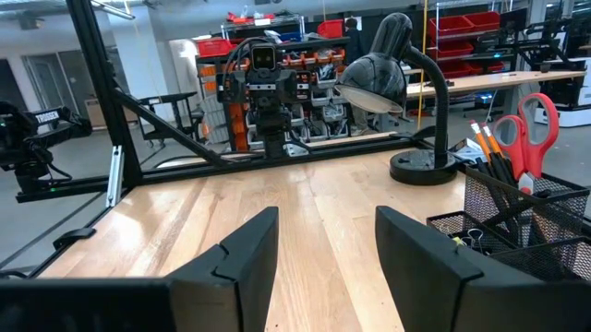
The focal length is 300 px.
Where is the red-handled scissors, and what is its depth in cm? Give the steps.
Pixel: (526, 138)
Edges: (494, 126), (548, 149)
Span in pixels = sqrt((548 - 494)^2 + (149 - 126)^2) = 59 px
Physical span ≈ 6.9 cm
Depth = focal length * physical span / span in pixels = 300 * 6.9 / 59 = 35.1 cm
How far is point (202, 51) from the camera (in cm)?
253.8
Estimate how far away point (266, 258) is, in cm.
8.2
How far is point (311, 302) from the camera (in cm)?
31.8
